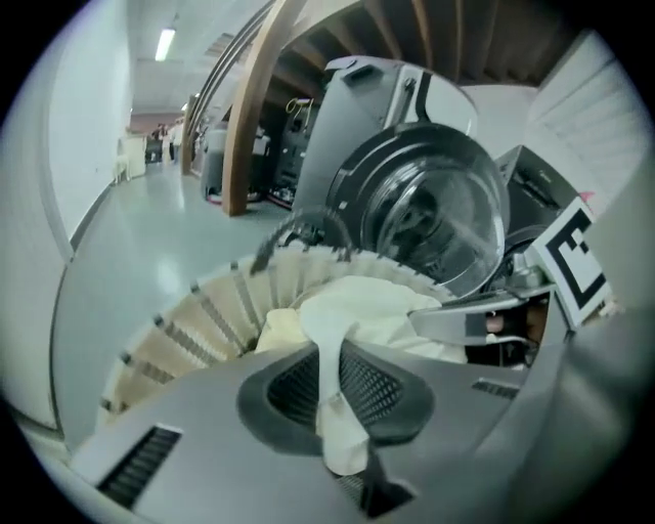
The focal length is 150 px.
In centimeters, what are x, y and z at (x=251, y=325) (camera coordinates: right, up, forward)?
(-10.6, -8.6, 19.3)

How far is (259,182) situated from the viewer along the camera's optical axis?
52.23 inches

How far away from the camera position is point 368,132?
0.448 m

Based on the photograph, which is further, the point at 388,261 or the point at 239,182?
the point at 239,182

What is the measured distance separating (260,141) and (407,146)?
140.7cm

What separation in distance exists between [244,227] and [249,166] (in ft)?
1.482

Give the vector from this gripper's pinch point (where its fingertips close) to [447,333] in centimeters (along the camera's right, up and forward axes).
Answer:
(8.6, -0.1, -1.3)

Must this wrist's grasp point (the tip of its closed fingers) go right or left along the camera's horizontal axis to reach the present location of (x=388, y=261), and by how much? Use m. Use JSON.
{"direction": "right", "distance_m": 0.094}

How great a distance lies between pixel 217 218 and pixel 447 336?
4.392ft

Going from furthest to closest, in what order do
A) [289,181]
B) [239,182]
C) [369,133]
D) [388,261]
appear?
1. [289,181]
2. [239,182]
3. [369,133]
4. [388,261]

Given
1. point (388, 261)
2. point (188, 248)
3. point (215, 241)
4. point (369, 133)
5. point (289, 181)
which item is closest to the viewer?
point (388, 261)

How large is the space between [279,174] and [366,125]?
3.825ft

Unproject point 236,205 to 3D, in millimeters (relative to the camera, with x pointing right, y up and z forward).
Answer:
(-689, 448, 1031)

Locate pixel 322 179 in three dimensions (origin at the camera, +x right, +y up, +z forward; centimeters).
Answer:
(-2.0, 34.9, 58.9)

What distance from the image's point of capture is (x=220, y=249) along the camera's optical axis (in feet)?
2.451

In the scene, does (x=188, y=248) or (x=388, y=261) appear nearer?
(x=388, y=261)

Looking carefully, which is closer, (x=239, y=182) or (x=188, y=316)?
(x=188, y=316)

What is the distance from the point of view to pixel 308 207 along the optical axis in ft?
2.177

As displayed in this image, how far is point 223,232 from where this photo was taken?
34.31 inches

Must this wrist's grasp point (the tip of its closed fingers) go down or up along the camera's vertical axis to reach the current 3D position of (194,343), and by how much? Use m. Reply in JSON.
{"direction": "down", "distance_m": 0.021}

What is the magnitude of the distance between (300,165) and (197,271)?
1.181m

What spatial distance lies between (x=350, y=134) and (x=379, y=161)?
0.356 meters

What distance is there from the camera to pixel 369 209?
0.990 feet

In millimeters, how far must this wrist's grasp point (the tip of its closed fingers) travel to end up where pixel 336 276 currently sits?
139

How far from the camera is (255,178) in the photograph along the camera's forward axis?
1.265 meters

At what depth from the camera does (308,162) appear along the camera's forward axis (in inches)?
23.37

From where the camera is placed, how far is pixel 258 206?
132.5cm
